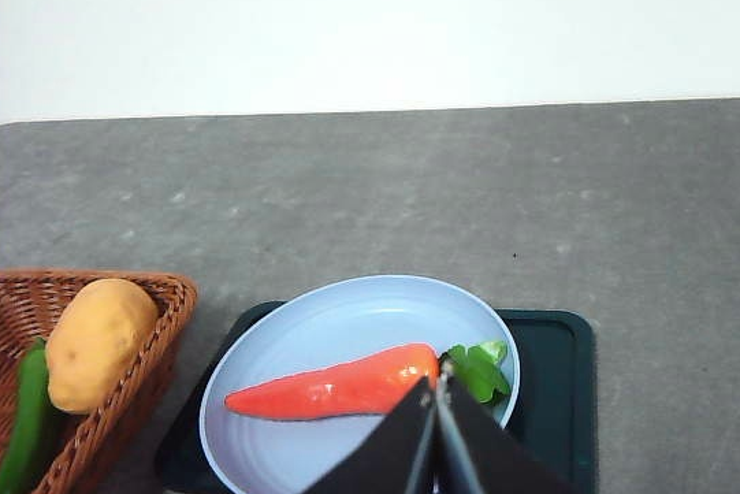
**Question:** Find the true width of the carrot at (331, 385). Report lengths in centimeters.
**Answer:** Roughly 3.0 centimeters

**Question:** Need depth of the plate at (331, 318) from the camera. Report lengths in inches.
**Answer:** Roughly 18.1 inches

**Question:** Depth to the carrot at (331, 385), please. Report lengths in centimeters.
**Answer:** Roughly 38.1 centimeters

